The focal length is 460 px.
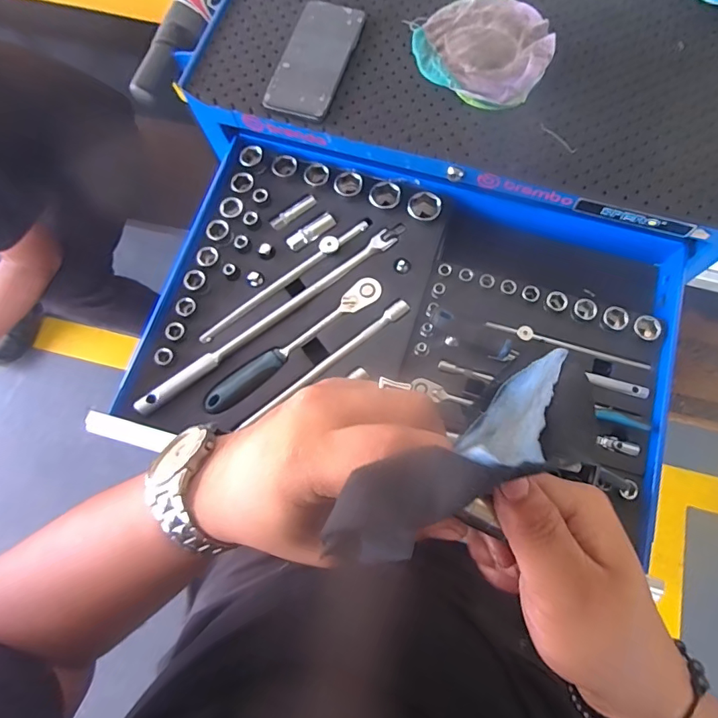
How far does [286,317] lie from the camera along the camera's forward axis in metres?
0.561

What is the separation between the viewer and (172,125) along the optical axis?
1.227 metres

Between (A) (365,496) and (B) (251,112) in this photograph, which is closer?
(A) (365,496)

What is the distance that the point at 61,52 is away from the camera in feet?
5.392

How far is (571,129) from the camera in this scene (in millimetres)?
497

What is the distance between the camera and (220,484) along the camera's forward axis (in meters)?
0.229

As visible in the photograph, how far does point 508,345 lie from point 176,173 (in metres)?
1.148

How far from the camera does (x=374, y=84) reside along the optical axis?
0.534 metres

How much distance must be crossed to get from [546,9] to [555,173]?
23.5 centimetres

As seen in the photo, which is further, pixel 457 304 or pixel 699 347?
pixel 699 347

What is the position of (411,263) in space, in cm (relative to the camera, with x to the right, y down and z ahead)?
(6.7, -12.0, 56.4)

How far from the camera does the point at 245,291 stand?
1.877 ft

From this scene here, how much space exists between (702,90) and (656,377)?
0.340 metres

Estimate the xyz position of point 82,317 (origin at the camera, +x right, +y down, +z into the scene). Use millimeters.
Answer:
(-622, -96, 1113)

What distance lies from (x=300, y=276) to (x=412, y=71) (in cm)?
27.6

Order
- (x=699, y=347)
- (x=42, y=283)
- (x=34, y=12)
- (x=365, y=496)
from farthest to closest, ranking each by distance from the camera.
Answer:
1. (x=34, y=12)
2. (x=699, y=347)
3. (x=42, y=283)
4. (x=365, y=496)

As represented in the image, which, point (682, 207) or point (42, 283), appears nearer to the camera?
point (682, 207)

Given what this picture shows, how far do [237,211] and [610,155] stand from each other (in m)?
0.450

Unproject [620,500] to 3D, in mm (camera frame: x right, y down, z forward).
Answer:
(282, 151, 469)

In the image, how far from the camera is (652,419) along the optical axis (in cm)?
48.0

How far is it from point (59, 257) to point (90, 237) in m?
0.078

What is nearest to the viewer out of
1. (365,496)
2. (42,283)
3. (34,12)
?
(365,496)

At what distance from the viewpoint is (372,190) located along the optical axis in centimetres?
58.5
